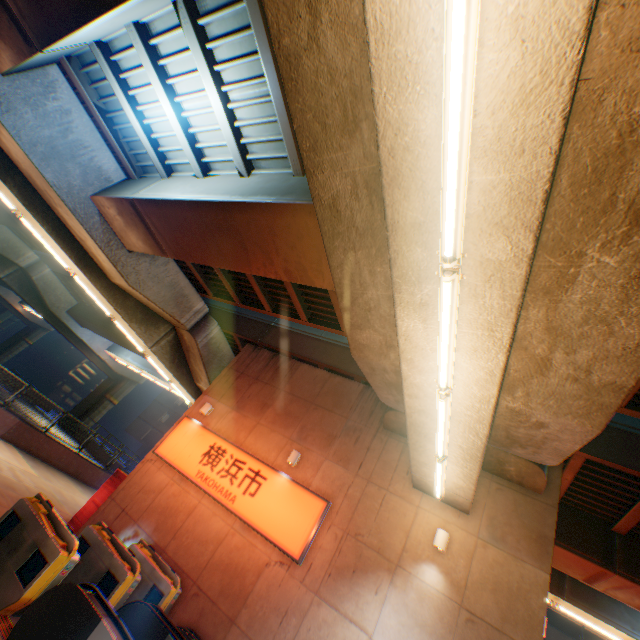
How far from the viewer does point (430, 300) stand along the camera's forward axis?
4.14 m

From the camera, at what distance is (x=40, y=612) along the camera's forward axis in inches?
198

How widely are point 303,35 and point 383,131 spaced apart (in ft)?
4.96

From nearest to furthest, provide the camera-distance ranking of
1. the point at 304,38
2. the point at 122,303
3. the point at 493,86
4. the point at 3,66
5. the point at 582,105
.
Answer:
the point at 493,86 < the point at 582,105 < the point at 304,38 < the point at 3,66 < the point at 122,303

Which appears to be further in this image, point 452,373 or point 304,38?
point 452,373

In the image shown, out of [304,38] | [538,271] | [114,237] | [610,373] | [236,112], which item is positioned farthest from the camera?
[114,237]

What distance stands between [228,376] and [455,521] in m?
9.74

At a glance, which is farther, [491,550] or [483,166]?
[491,550]

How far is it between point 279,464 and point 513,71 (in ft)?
35.5

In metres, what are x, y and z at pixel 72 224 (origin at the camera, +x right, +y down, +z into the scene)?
(-8.48, -3.27, 10.97)

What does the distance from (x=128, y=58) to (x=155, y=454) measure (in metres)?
12.2

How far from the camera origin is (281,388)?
12742mm

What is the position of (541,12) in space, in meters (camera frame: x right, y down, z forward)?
(1.42, -1.97, 2.05)

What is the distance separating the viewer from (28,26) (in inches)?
266

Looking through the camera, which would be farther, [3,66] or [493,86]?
[3,66]

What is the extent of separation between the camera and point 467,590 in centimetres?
731

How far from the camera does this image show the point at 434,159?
298cm

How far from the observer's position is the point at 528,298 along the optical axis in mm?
4094

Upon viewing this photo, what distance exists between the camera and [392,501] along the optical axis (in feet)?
29.4

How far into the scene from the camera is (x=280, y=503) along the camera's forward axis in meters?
9.42

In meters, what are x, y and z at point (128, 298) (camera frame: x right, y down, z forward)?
(-8.18, -0.92, 13.66)

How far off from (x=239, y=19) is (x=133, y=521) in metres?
13.6

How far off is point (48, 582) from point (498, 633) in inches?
347
